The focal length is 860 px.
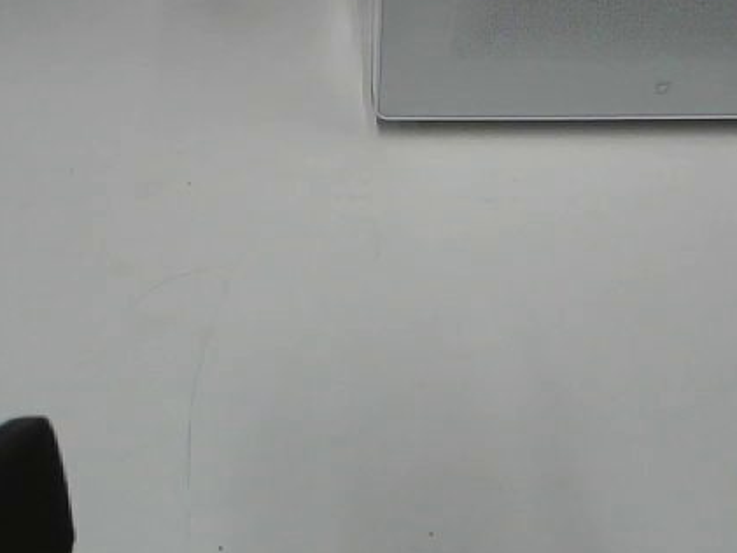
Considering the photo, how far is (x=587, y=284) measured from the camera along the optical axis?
18.91 inches

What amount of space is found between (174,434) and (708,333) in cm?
28.2

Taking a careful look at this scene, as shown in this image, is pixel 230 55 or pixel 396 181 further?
pixel 230 55

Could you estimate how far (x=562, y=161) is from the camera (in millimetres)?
547

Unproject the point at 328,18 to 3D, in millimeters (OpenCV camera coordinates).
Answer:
(-30, -193, 649)

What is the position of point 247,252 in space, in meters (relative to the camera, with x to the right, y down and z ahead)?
(-0.068, -0.013, 0.494)

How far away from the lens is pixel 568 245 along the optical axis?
499mm

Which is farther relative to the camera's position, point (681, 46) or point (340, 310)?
point (681, 46)

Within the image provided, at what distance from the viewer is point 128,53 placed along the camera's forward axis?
0.615 m

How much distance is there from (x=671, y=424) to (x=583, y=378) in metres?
0.047

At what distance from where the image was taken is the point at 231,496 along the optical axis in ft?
1.303

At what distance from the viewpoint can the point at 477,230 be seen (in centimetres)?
50.7

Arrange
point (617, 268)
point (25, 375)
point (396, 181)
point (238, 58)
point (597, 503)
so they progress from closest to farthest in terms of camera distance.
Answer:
point (597, 503) < point (25, 375) < point (617, 268) < point (396, 181) < point (238, 58)

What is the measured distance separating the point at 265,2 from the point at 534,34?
0.243 metres

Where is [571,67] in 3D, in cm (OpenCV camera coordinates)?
(12.5, -12.8, 52.5)

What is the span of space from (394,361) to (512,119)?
200 millimetres

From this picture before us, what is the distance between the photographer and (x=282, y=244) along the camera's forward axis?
49.8 cm

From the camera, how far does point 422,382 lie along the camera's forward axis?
43.8cm

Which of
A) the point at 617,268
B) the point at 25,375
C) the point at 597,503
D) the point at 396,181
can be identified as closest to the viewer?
the point at 597,503

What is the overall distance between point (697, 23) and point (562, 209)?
0.439ft

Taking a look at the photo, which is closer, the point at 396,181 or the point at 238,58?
the point at 396,181

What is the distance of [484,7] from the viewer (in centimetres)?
49.2

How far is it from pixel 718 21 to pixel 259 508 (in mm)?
377
